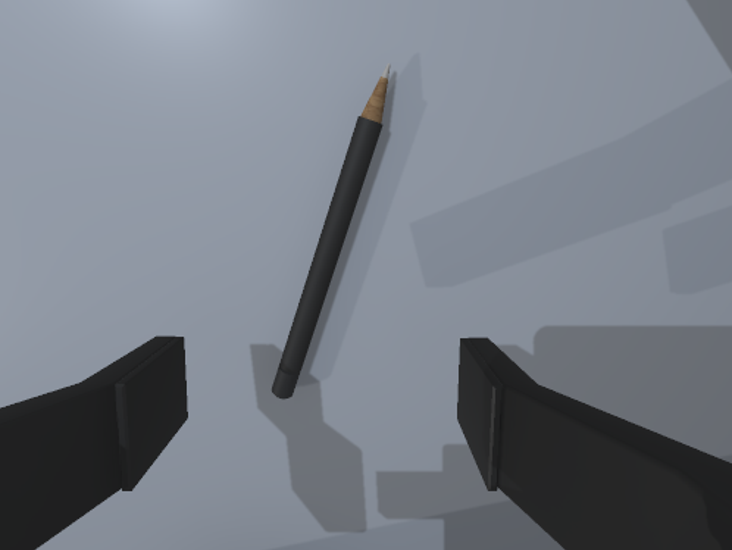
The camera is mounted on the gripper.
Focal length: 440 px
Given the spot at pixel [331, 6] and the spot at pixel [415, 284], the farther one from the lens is the spot at pixel [415, 284].
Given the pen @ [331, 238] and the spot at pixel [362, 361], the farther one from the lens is the spot at pixel [362, 361].
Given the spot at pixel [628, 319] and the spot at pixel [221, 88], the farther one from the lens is the spot at pixel [628, 319].
